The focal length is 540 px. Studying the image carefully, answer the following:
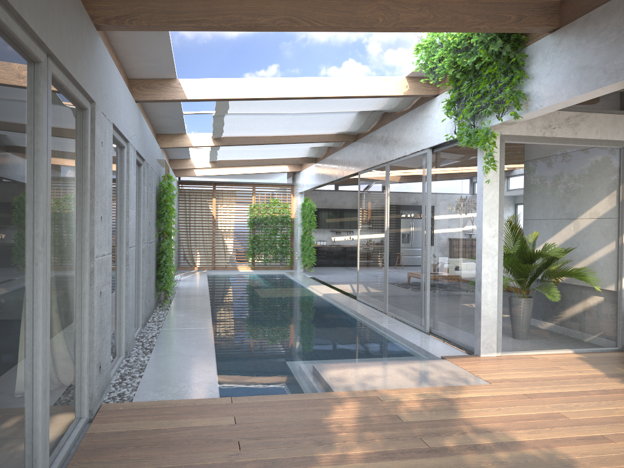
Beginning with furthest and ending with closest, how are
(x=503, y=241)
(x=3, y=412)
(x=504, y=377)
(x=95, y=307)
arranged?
(x=503, y=241) > (x=504, y=377) > (x=95, y=307) > (x=3, y=412)

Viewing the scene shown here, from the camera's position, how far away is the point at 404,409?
4.53 metres

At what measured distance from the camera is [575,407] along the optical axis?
4.63m

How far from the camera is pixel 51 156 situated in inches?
129

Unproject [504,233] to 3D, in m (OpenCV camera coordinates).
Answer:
(2.32, -0.01, 6.53)

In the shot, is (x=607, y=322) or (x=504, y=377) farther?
(x=607, y=322)

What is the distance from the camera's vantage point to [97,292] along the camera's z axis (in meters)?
4.36

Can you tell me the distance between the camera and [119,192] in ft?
19.6

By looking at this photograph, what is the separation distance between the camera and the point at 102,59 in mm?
4503

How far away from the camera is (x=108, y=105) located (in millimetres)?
4812

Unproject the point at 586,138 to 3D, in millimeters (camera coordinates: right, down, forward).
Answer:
(3389, -1177, 6671)

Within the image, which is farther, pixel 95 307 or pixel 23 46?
pixel 95 307

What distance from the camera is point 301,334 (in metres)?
8.10

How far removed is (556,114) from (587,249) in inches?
67.6

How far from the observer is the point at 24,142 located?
278 centimetres

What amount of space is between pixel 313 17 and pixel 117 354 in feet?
13.3

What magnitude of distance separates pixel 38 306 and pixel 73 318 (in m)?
0.96

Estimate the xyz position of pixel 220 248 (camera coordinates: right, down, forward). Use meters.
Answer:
(-3.24, 0.51, 19.19)

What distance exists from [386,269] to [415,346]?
8.81 feet

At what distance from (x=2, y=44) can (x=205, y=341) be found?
5.22 metres

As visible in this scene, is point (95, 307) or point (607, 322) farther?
point (607, 322)

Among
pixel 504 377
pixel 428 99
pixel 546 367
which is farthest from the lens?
pixel 428 99

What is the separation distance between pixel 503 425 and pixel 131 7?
441cm
